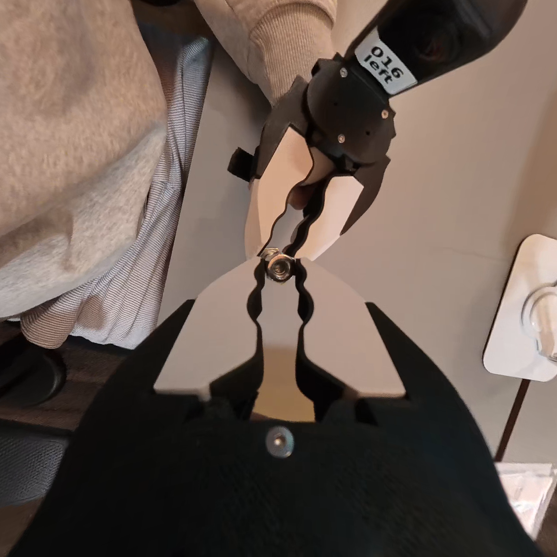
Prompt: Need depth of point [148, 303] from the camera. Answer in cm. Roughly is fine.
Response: about 34 cm

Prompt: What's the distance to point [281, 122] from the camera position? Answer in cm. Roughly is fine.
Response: about 15 cm

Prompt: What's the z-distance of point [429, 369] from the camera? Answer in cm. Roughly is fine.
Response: about 7 cm

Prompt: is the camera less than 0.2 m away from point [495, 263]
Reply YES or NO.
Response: NO

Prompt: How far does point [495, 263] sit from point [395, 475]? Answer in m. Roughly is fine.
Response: about 0.44 m

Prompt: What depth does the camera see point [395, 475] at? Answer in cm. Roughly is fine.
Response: about 5 cm

